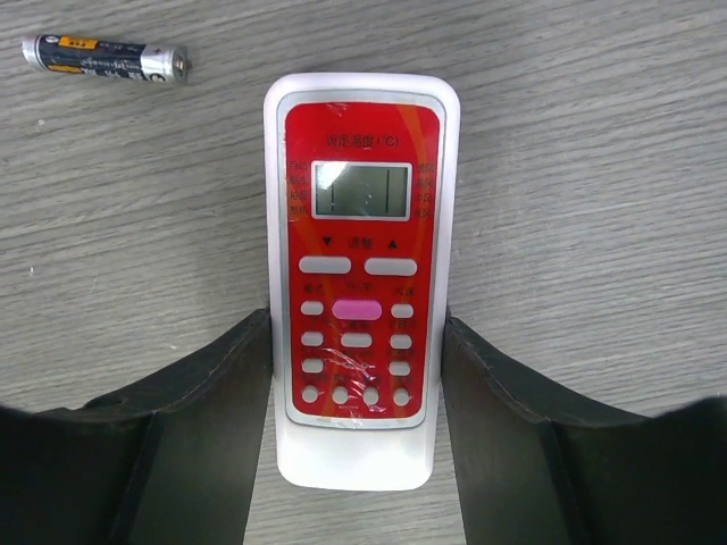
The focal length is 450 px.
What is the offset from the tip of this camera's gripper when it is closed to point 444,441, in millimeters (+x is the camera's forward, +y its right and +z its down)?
(14, 32, 44)

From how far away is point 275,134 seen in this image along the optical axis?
0.391ft

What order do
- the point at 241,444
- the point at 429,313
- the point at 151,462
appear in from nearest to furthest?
1. the point at 151,462
2. the point at 241,444
3. the point at 429,313

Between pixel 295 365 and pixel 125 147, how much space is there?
8.6 cm

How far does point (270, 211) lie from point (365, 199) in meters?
0.027

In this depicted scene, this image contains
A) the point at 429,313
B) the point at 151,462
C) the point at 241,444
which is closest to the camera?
the point at 151,462

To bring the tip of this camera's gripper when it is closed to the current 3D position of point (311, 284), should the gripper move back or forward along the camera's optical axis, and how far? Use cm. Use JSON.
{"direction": "back", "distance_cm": 2.1}

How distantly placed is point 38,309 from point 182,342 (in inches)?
2.01

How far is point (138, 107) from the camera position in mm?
134

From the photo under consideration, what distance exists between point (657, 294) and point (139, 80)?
176mm

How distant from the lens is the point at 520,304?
14.8cm

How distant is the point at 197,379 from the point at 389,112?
80 millimetres

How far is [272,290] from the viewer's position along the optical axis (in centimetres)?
13.2

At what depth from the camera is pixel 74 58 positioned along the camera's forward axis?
12.3 centimetres

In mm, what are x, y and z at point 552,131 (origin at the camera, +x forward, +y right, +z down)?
(134, 57, -43)

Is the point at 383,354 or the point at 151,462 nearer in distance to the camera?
the point at 151,462

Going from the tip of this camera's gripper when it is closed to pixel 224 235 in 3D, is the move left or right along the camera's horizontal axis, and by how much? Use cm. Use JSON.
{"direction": "left", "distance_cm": 4.3}

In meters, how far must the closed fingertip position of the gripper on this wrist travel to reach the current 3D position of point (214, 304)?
0.049

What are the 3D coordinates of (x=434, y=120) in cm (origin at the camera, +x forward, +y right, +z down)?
(11.7, 1.8, -4.0)

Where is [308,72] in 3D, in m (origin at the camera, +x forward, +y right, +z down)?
(0.131, -0.017, -0.059)

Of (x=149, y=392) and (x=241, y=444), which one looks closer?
(x=149, y=392)

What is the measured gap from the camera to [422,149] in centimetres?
11.9

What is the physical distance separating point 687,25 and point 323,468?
172mm

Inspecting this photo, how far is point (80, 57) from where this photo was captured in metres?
0.123

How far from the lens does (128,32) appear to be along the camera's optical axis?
0.129m

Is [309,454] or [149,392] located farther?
[309,454]

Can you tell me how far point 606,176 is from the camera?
0.137 metres
